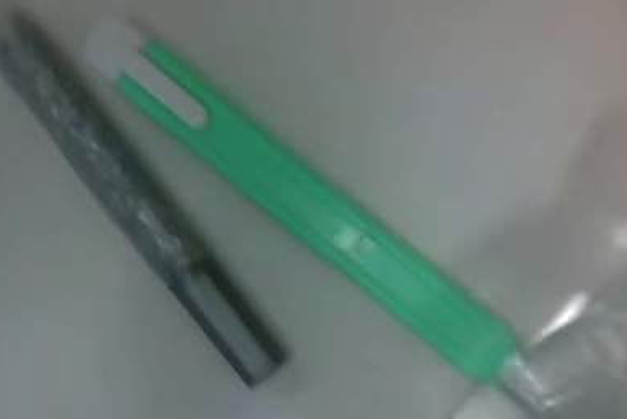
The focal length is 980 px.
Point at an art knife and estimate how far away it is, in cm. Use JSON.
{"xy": [311, 222], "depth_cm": 22.8}
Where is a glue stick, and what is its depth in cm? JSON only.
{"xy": [131, 222], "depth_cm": 23.8}
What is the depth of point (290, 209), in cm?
23.0
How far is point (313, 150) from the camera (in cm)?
23.4
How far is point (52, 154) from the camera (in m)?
0.252
